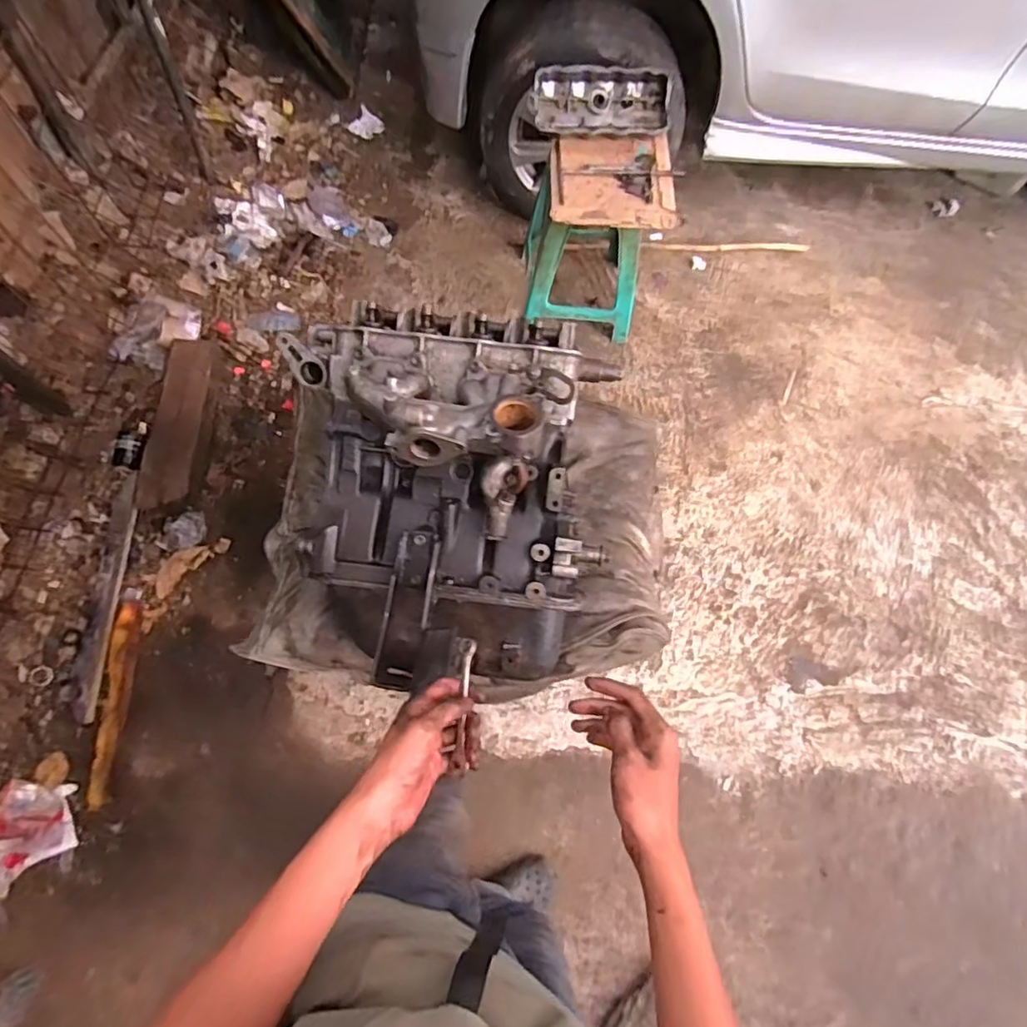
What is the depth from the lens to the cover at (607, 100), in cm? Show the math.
Edges: (527, 98), (669, 98)
True span across the line of sight: about 33.7 cm
Apparent span = 669 - 527 = 142 px
Focal length: about 580 px
Depth = focal length * true span / apparent span = 580 * 33.7 / 142 = 137.6 cm
